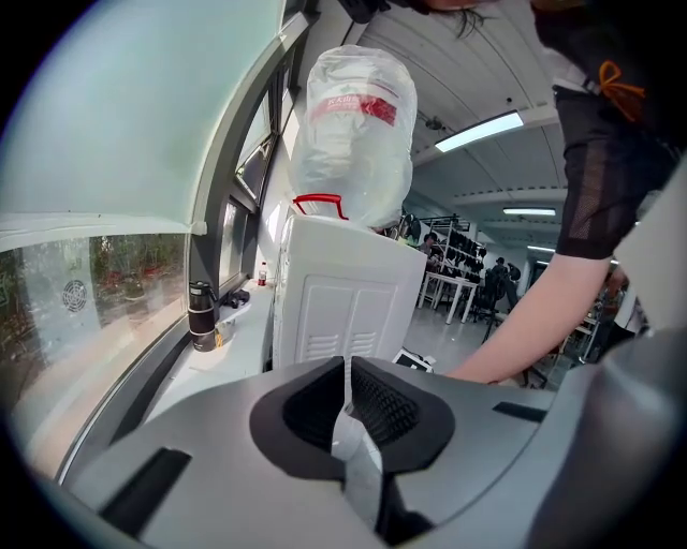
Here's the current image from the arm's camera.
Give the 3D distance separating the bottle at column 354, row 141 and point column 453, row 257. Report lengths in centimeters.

400.2 centimeters

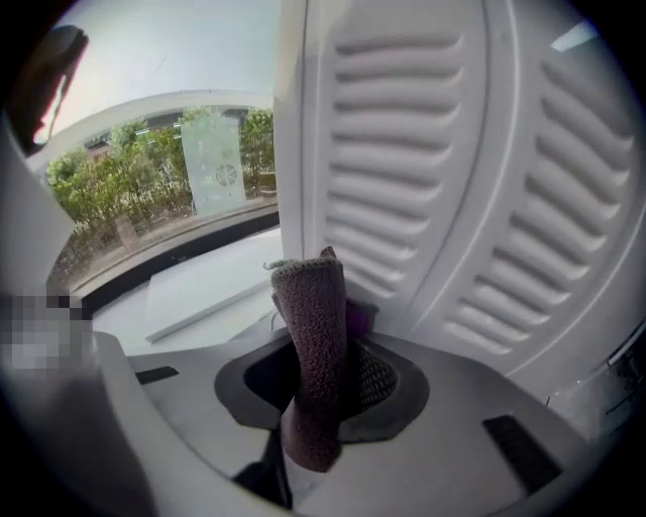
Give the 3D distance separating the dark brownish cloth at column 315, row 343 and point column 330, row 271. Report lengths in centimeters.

3.9 centimeters

